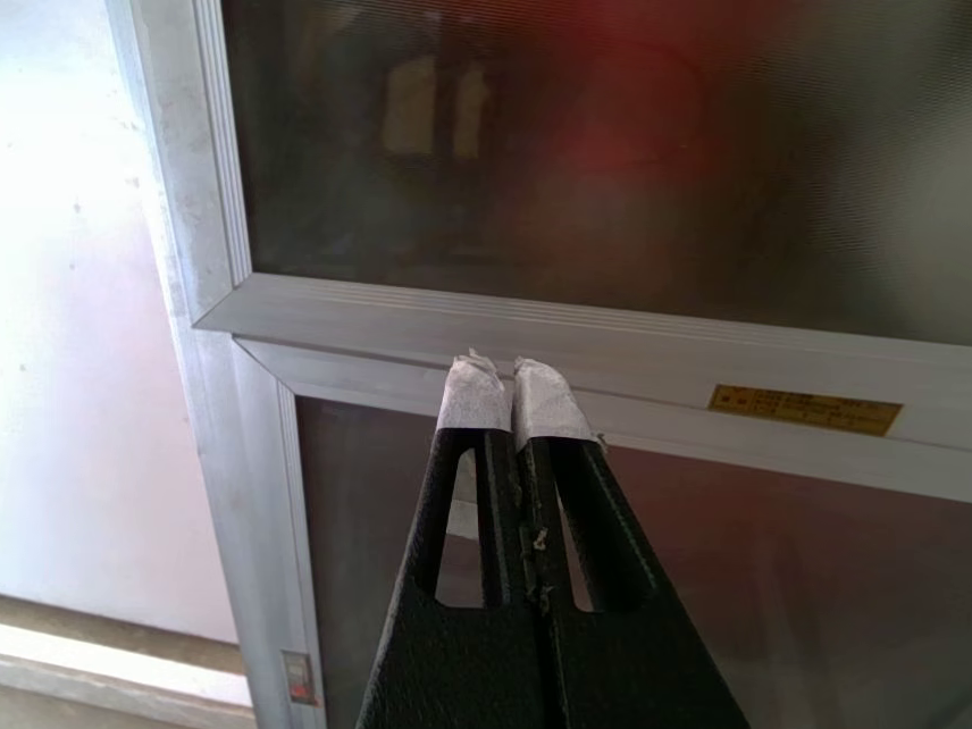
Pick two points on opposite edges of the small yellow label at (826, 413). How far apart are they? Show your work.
True size ~ 9.0 cm
Edges: (709, 400), (894, 421)
Apparent size = sqrt((894 - 709)**2 + (421 - 400)**2) = 186 px
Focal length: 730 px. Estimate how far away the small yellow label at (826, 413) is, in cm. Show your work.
Depth = focal length * true size / apparent size = 730 * 9.0 / 186 = 35.3 cm
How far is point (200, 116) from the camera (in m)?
0.328
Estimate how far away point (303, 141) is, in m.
0.335
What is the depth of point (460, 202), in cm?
34.2
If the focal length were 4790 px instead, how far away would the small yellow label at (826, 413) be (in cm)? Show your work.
Depth = focal length * true size / apparent size = 4790 * 9.0 / 186 = 231.8 cm
